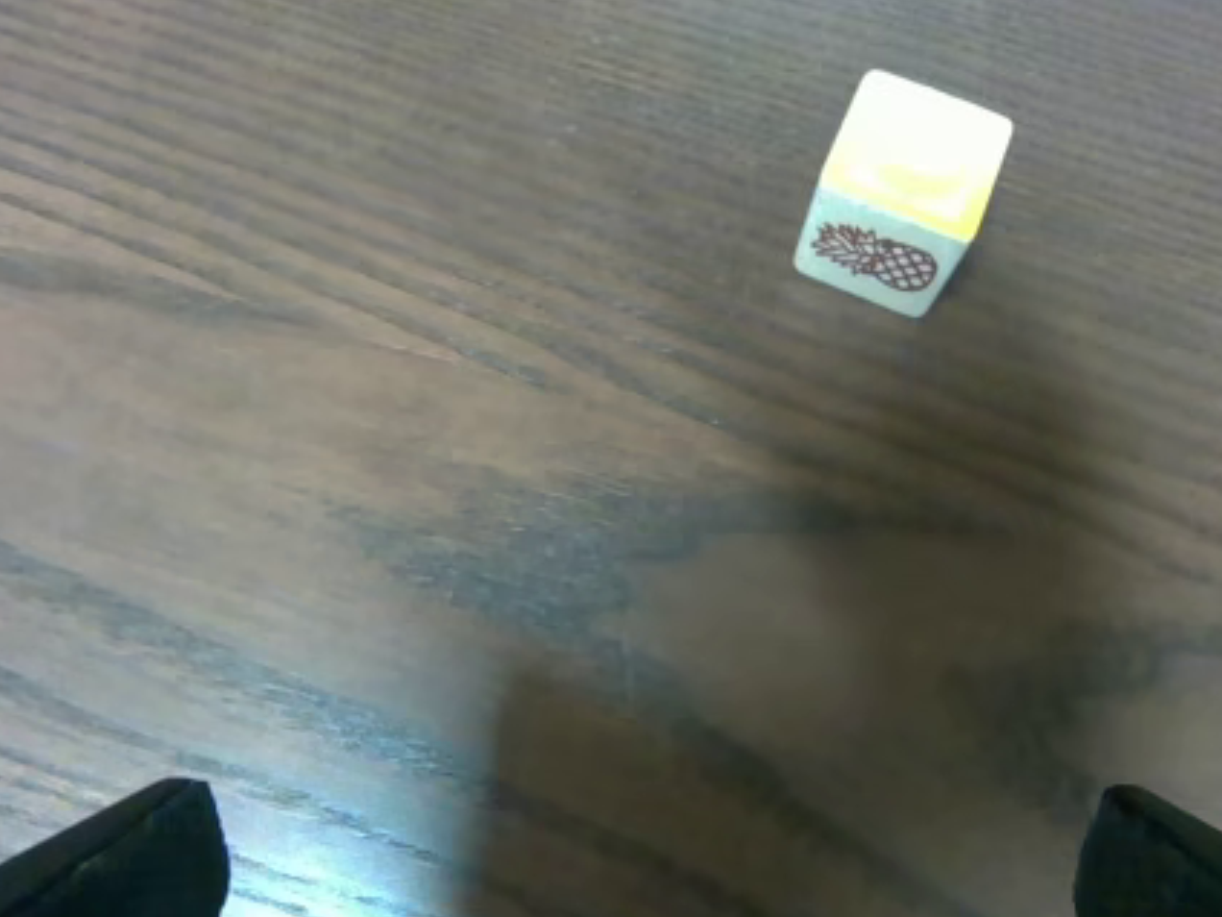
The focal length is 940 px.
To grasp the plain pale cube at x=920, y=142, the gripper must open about 3 cm.
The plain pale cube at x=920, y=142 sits 17 cm from the camera.
